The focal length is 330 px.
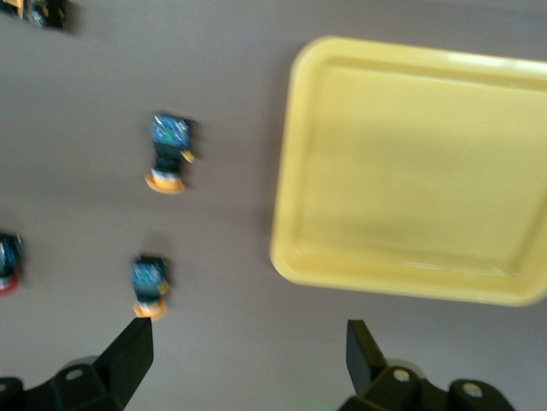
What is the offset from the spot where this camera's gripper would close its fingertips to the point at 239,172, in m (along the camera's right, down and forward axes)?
(-0.029, -0.098, 0.208)

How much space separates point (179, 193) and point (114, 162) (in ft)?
0.26

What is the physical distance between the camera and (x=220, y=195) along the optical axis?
38.4 centimetres

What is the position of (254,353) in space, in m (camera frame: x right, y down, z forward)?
(-0.031, 0.213, 0.480)

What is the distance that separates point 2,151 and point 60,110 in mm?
90

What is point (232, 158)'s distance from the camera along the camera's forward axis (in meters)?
0.37

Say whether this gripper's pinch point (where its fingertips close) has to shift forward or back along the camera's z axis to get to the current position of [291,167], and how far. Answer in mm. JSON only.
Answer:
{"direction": "forward", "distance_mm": 177}

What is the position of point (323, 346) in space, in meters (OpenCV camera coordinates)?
(0.068, 0.199, 0.470)

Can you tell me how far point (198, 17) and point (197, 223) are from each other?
0.22m

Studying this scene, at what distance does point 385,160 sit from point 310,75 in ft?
0.40

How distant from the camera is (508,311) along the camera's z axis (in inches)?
17.05

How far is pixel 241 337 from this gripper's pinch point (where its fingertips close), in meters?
0.33

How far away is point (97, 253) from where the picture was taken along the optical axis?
421 millimetres

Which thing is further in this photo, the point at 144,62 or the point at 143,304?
the point at 143,304

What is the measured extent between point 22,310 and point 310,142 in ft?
1.51

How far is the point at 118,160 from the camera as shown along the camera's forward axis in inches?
14.61

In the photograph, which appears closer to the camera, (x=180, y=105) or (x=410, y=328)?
(x=180, y=105)

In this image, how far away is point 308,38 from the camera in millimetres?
314

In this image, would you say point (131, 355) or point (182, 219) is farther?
point (182, 219)

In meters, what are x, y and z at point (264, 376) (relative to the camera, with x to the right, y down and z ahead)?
(-0.017, 0.257, 0.499)

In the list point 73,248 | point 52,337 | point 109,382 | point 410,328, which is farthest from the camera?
point 52,337

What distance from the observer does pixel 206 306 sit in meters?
0.45

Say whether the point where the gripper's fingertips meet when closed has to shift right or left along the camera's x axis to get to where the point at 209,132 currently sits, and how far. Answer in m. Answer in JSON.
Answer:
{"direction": "left", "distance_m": 0.060}

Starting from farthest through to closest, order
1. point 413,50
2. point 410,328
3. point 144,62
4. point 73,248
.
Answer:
point 410,328 → point 73,248 → point 144,62 → point 413,50

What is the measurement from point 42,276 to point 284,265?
0.33m

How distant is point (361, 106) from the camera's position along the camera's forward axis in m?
0.34

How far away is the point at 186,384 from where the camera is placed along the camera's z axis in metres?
0.51
